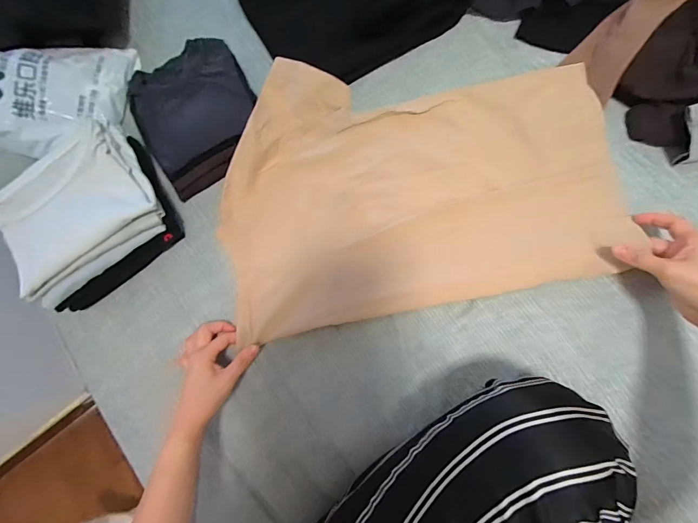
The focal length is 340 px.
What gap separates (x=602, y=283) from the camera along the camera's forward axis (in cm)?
43.0

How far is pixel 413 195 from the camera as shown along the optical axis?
1.522 ft

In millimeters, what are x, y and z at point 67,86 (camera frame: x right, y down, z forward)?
(-462, -288, 555)

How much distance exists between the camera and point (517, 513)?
0.26 meters

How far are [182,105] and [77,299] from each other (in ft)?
1.07

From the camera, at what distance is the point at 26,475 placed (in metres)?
0.98

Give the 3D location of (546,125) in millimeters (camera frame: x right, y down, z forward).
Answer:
(266, -184, 456)

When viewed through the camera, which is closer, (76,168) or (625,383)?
(625,383)

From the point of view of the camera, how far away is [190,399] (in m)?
0.41

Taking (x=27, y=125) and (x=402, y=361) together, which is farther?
(x=27, y=125)

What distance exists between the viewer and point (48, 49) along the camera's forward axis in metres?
0.56

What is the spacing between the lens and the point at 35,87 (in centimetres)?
53.8

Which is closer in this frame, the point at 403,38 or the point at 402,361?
the point at 402,361

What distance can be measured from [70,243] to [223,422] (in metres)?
0.33

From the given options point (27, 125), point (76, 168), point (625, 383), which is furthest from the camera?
point (27, 125)

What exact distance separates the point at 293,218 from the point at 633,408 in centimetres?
49.5

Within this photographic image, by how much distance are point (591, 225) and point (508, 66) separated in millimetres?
264

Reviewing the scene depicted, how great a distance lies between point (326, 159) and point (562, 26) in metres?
0.39

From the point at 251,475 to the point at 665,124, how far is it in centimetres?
72.2

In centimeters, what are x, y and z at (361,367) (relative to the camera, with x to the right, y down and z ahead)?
(1.7, 14.6, 46.4)

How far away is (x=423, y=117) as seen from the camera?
0.48m

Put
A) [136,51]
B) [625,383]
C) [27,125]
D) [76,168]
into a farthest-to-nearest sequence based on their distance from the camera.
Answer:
1. [136,51]
2. [27,125]
3. [76,168]
4. [625,383]

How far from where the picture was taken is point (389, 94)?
52.2 cm
